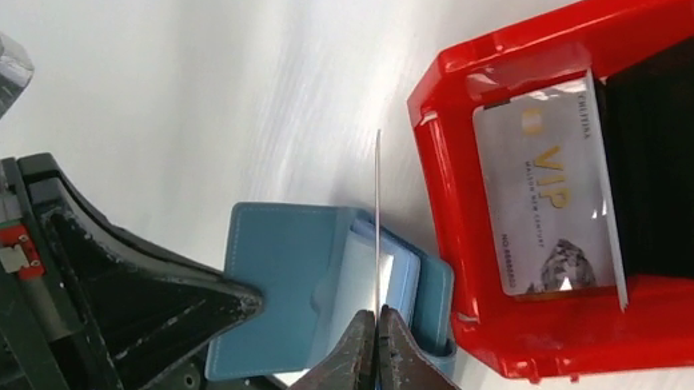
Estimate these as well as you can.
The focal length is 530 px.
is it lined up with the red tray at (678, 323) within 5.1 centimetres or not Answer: No.
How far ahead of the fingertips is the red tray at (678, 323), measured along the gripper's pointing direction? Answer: 1.0 centimetres ahead.
